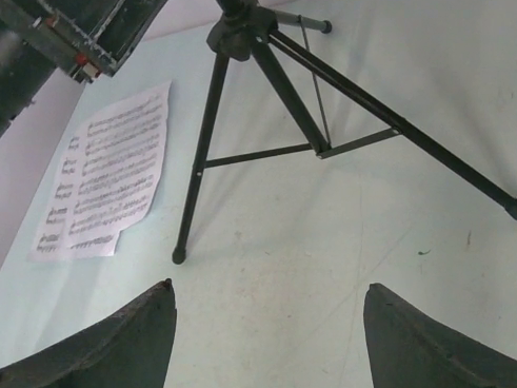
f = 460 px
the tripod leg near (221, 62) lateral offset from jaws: left by 0.04 m
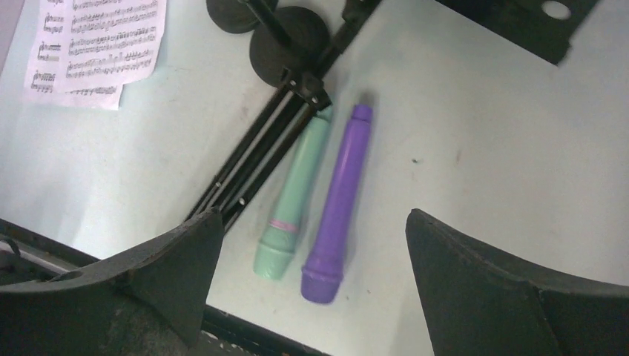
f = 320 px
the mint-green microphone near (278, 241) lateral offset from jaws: left by 0.04 m
